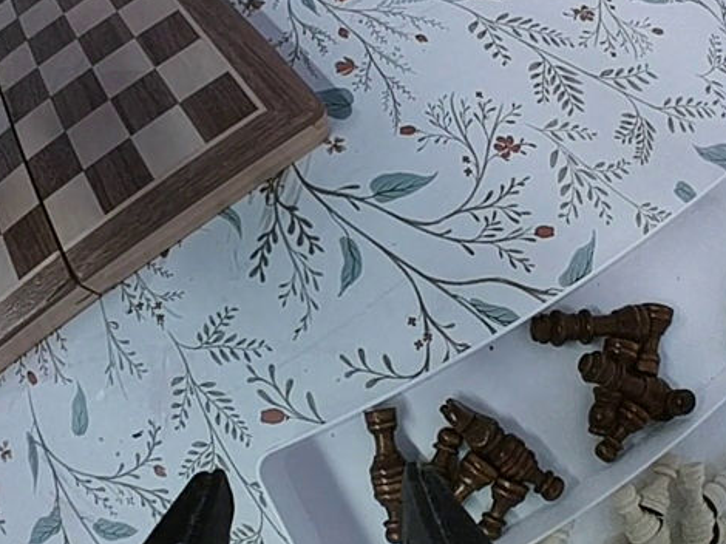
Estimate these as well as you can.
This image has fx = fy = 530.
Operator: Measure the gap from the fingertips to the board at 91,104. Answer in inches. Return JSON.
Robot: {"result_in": 9.4}
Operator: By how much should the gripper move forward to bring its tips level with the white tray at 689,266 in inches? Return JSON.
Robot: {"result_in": 4.7}
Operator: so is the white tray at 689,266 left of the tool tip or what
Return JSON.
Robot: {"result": false}
